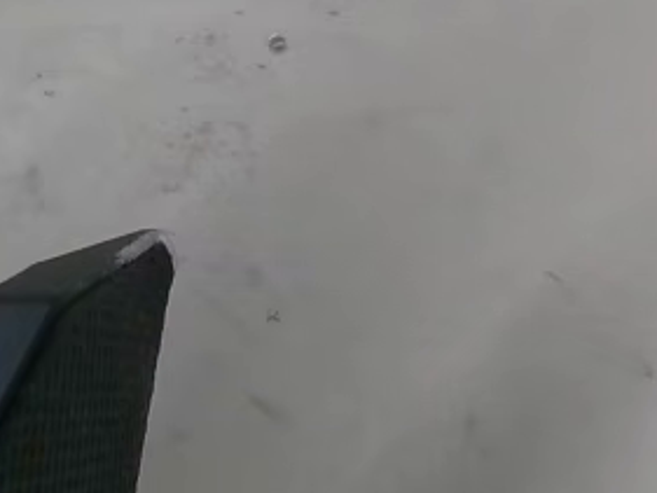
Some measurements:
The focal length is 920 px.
Where along the depth axis is the spot at pixel [10, 103], counting from the camera?
17.5 centimetres
Where along the depth axis is the spot at pixel [445, 103], counting from the camera?
17.7 centimetres
Give me the depth of the spot at pixel [40, 36].
17.8 centimetres
What's the camera's distance to the spot at pixel [375, 262]?
17.1 centimetres
Quick one: depth of the spot at pixel [410, 265]?
17.1 centimetres
Find the distance between the spot at pixel [169, 190] and the camera.
17.3 centimetres
What depth does the camera see the spot at pixel [68, 185] at?
17.2 centimetres
